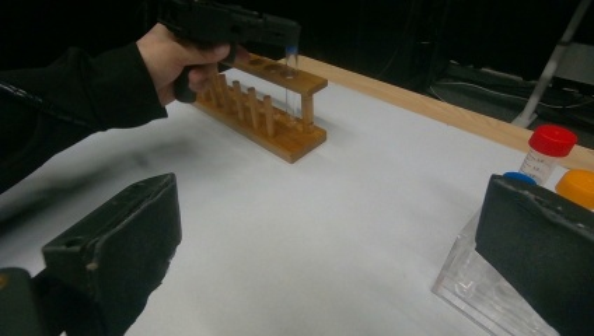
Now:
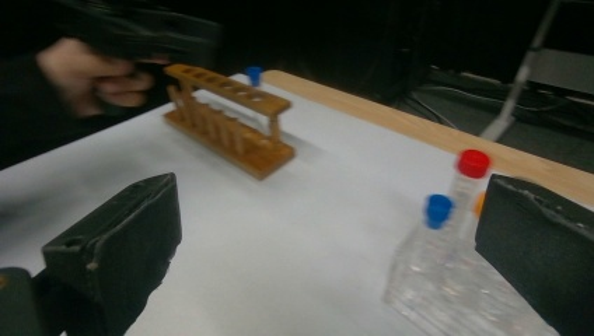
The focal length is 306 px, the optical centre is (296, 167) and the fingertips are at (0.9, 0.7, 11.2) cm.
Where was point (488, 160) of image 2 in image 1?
[573, 137]
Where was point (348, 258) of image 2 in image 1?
[390, 245]
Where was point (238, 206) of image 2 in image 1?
[269, 189]
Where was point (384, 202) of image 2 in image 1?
[425, 189]
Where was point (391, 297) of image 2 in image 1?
[441, 287]
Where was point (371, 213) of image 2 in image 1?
[412, 200]
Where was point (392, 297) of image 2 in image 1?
[443, 287]
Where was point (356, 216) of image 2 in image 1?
[396, 202]
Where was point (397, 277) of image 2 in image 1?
[453, 265]
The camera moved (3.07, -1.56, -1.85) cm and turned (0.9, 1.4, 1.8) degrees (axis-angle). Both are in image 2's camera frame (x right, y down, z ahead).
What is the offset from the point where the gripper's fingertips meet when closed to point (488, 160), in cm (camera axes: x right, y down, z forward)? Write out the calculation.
Same point in image 1: (573, 137)
Lens distortion: small
Without the rotation = (573, 137) rotated by (-0.9, -1.4, -1.8) degrees = (558, 134)
Disparity in x = 558 − 488 = 70 px
Pixels from centre = 558 − 296 = 262 px
Depth = (focal length × move right − pixels from centre × move ahead) ÷ disparity = (306 × 3.07 − 262 × (-1.85)) ÷ 70 = (939.42 − (-484.7)) ÷ 70 = 1424.12 ÷ 70 = 20.3 cm
Right of the camera = (x − centre x) × depth ÷ focal length = (488 − 296) × 20.3 ÷ 306 = 12.7 cm
Down from the camera = (y − centre y) × depth ÷ focal length = (160 − 167) × 20.3 ÷ 306 = -0.5 cm
Offset = (right, down, depth) − fingertips = (12.7, -0.5, 20.3) − (0.9, 0.7, 11.2) = (11.8, -1.2, 9.1) cm
Between the fingers? no
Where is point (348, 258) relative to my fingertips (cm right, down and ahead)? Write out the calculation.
Same point in image 1: (390, 245)
Lens distortion: small
Without the rotation = (390, 245) rotated by (-0.9, -1.4, -1.8) degrees = (385, 247)
Disparity in x = 385 − 348 = 37 px
Pixels from centre = 385 − 296 = 89 px
Depth = (focal length × move right − pixels from centre × move ahead) ÷ disparity = (306 × 3.07 − 89 × (-1.85)) ÷ 37 = (939.42 − (-164.65)) ÷ 37 = 1104.07 ÷ 37 = 29.8 cm
Right of the camera = (x − centre x) × depth ÷ focal length = (348 − 296) × 29.8 ÷ 306 = 5.1 cm
Down from the camera = (y − centre y) × depth ÷ focal length = (258 − 167) × 29.8 ÷ 306 = 8.9 cm
Offset = (right, down, depth) − fingertips = (5.1, 8.9, 29.8) − (0.9, 0.7, 11.2) = (4.2, 8.2, 18.6) cm
Between the fingers? no
